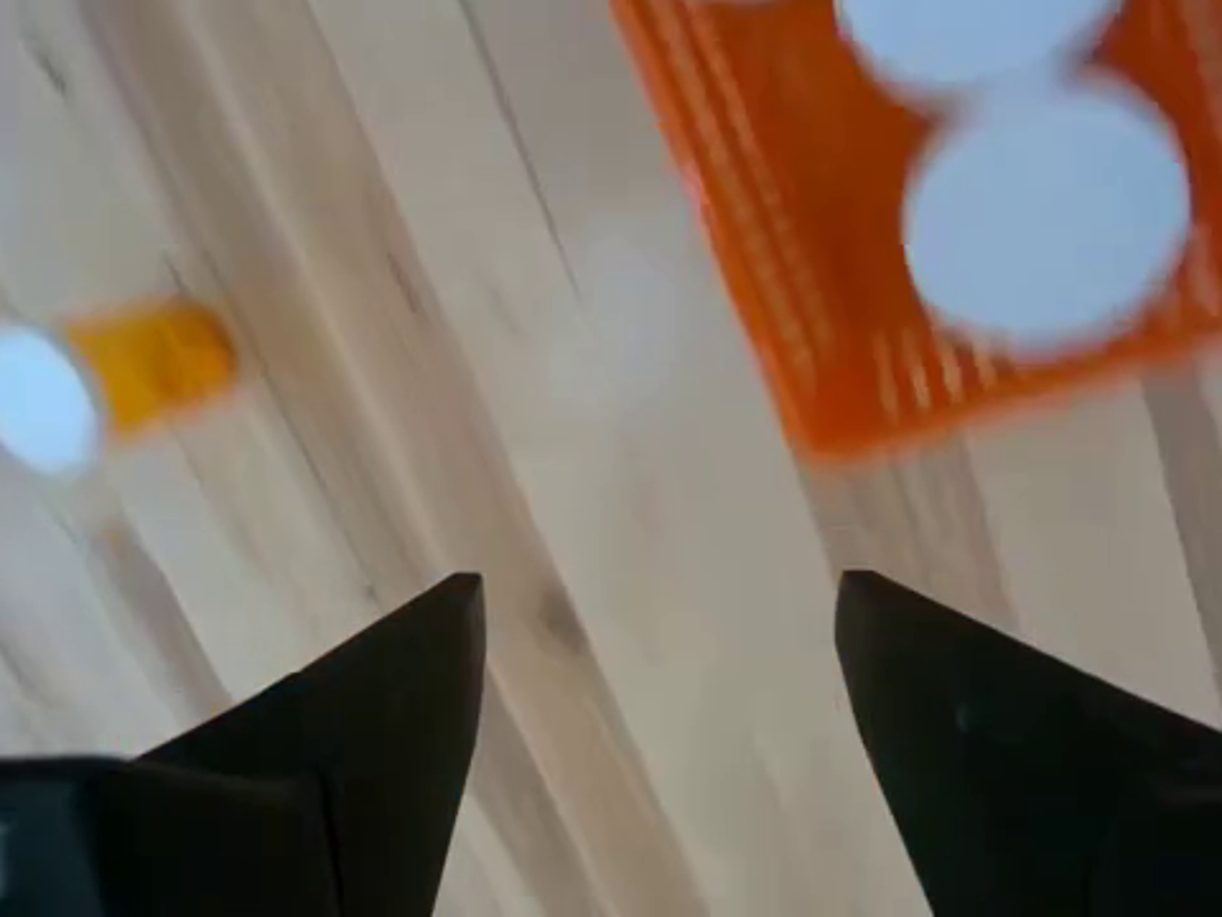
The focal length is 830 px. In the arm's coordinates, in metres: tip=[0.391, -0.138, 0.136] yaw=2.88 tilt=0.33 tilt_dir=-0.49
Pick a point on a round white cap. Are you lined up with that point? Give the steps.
Round white cap: at (1050, 207)
Where the gripper would land: (784, 405)
Offset right in the image ≈ 0.050 m
Offset up in the image ≈ 0.053 m
Image right, in the arm's axes = (cos(yaw), sin(yaw)) = (cos(2.88), sin(2.88)) = (-0.966, 0.259)
Image up, in the arm's axes = (-sin(yaw), cos(yaw)) = (-0.259, -0.966)
Move = offset right * image right + offset up * image up = 0.050 * (-0.966, 0.259) + 0.053 * (-0.259, -0.966) = (-0.062, -0.038) m
Target = tip + move = (0.391, -0.138) + (-0.062, -0.038) = (0.329, -0.176) m
Length of the move = sqrt((-0.062)^2 + (-0.038)^2) = 0.073 m
Lined up (within 0.02 m)? 0.073 >= 0.02, so no
